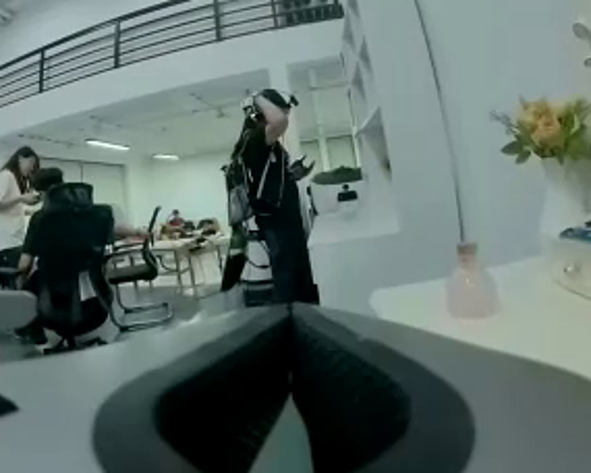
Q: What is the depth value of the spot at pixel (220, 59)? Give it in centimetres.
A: The camera is 316.6 centimetres from the spot at pixel (220, 59).
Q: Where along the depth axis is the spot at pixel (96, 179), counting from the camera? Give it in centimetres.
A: About 483.8 centimetres from the camera.
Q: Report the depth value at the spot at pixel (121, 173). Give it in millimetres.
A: Approximately 4836 millimetres.
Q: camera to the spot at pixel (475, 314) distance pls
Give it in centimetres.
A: Approximately 42.9 centimetres.
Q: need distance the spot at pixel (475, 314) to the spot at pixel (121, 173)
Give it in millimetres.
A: ~5572 millimetres
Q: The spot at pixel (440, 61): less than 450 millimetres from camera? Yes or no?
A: No
